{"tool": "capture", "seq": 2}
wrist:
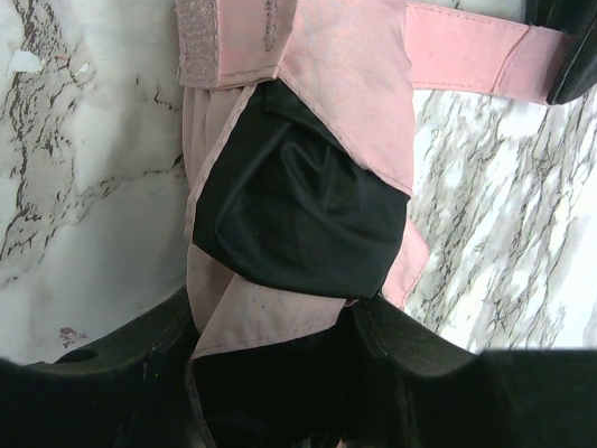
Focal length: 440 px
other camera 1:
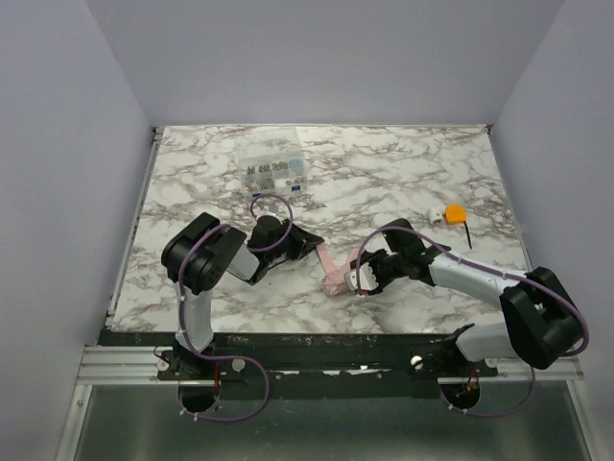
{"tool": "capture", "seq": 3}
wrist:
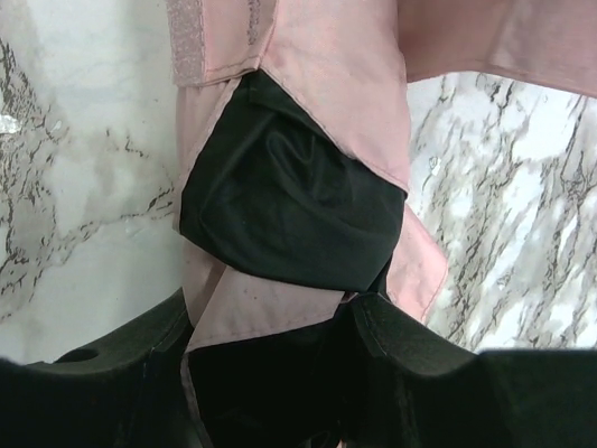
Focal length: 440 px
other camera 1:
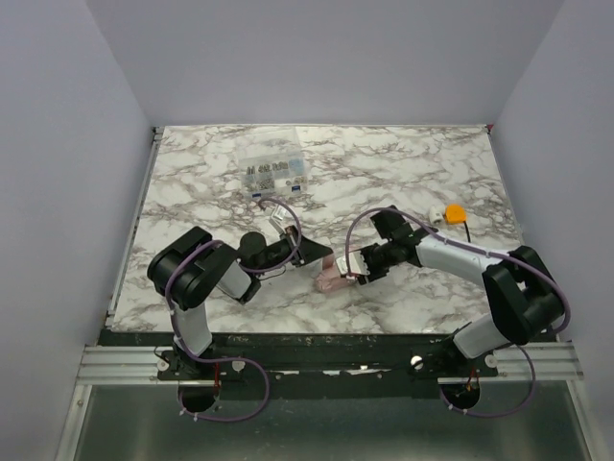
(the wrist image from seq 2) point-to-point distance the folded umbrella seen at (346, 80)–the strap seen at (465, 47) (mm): 106
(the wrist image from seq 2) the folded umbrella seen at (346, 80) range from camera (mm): 91
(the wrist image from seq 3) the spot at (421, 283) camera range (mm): 176
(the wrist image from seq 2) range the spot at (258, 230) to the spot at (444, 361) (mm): 40
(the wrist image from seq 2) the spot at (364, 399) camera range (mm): 78
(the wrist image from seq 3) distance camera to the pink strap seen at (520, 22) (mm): 75
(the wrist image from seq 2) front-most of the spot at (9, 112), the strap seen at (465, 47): spot at (9, 112)
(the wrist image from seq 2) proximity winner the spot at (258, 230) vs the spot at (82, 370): spot at (82, 370)
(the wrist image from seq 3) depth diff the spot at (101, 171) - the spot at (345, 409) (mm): 41
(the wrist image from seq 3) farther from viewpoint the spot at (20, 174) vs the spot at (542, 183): spot at (542, 183)
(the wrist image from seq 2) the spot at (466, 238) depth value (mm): 213
